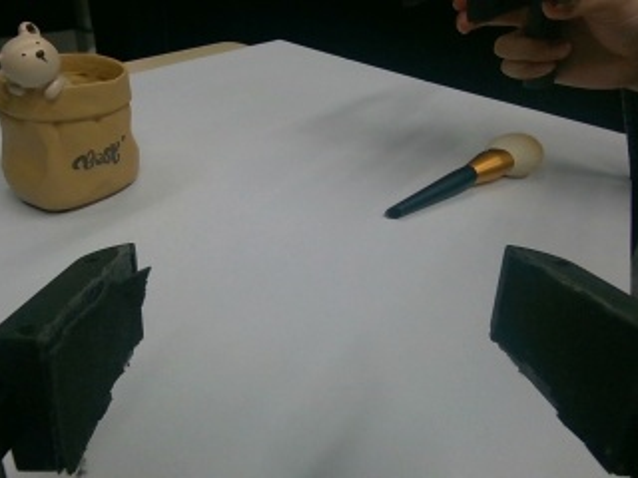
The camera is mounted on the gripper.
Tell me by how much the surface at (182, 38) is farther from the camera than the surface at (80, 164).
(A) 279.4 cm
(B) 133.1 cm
(B) 133.1 cm

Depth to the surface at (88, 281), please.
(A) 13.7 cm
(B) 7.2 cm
(B) 7.2 cm

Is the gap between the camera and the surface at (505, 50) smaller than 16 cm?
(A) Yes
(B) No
(B) No

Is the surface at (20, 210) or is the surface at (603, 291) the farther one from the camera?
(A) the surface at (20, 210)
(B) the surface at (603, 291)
(A) the surface at (20, 210)

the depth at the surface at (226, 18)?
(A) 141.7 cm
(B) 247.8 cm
(A) 141.7 cm

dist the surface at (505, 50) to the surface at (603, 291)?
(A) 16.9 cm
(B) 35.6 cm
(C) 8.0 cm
(B) 35.6 cm

